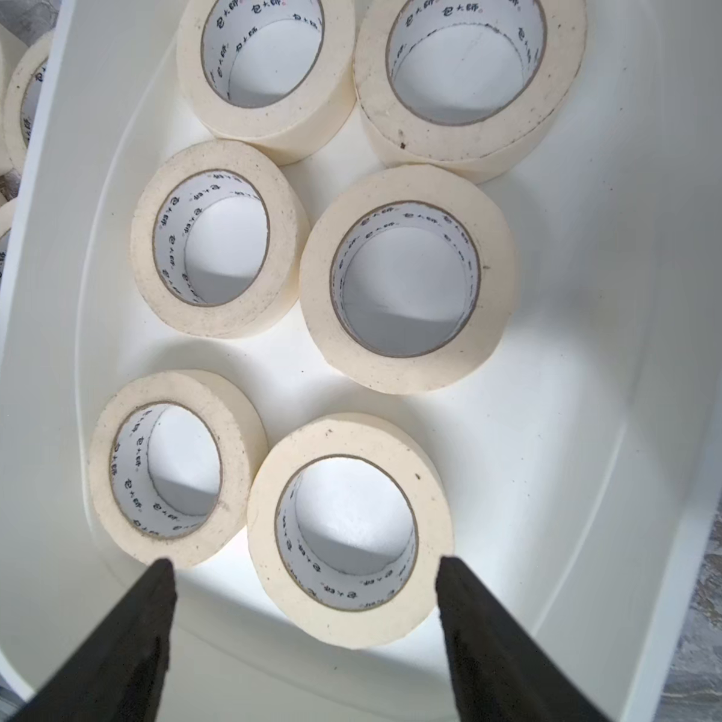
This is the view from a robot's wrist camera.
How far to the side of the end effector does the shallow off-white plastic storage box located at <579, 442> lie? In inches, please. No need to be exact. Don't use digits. six inches right
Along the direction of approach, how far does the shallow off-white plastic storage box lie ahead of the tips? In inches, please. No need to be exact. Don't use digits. five inches
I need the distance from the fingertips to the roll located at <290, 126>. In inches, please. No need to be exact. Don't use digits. nine inches
